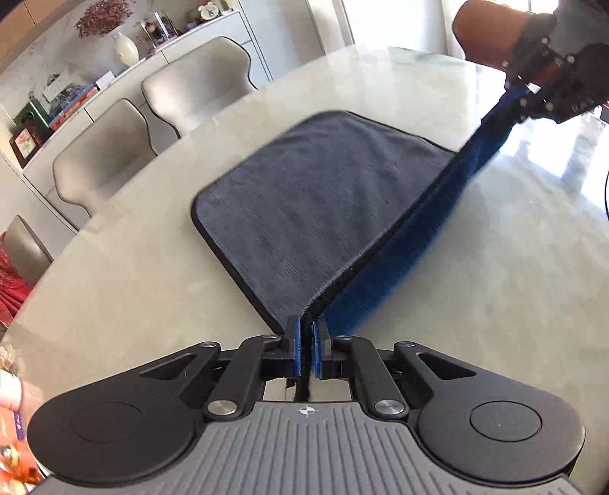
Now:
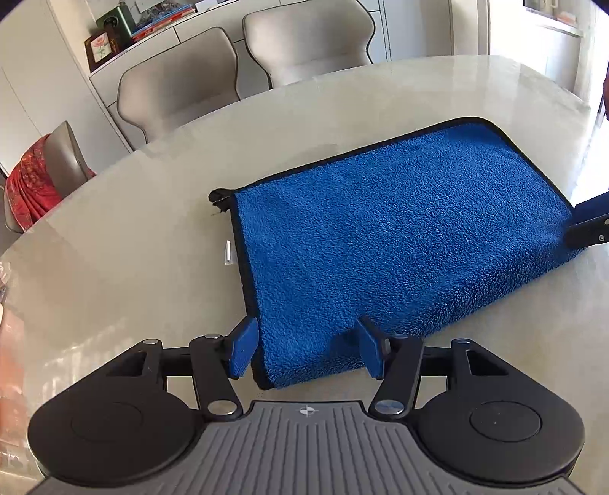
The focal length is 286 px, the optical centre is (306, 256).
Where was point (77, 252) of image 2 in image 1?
[78, 293]
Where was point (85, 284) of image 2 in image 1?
[96, 305]
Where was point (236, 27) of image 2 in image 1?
[137, 94]
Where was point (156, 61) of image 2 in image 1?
[79, 142]
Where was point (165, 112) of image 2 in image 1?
[98, 184]
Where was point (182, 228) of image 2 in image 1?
[158, 237]
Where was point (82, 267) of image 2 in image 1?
[88, 298]
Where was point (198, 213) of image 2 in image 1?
[165, 224]
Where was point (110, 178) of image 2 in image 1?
[82, 238]
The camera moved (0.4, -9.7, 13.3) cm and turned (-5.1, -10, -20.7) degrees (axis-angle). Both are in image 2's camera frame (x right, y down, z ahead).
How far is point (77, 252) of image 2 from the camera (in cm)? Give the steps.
In image 1: (78, 293)
Lens distortion: too large to triangulate
Estimated depth ≈ 30.3 cm
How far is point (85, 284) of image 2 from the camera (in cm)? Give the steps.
In image 1: (96, 305)
Lens distortion: too large to triangulate
Estimated depth ≈ 26.0 cm
